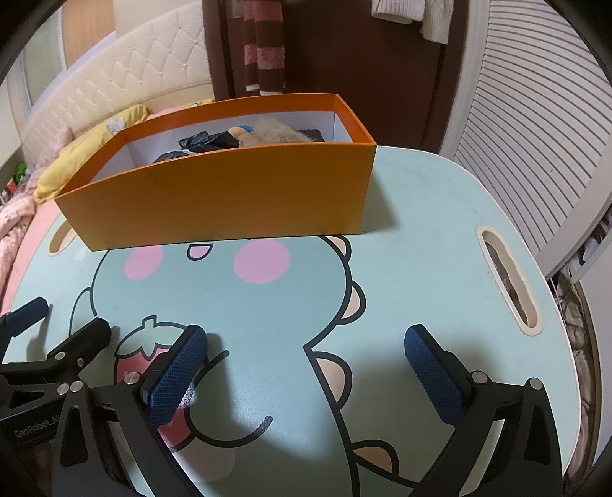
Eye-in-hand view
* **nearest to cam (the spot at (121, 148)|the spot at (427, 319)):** the spot at (427, 319)
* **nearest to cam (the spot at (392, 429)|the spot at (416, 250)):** the spot at (392, 429)
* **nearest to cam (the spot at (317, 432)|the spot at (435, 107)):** the spot at (317, 432)
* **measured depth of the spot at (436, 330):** 0.116 m
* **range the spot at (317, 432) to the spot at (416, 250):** 0.133 m
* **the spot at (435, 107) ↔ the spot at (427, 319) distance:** 0.792 m
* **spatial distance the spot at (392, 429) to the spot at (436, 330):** 0.062 m
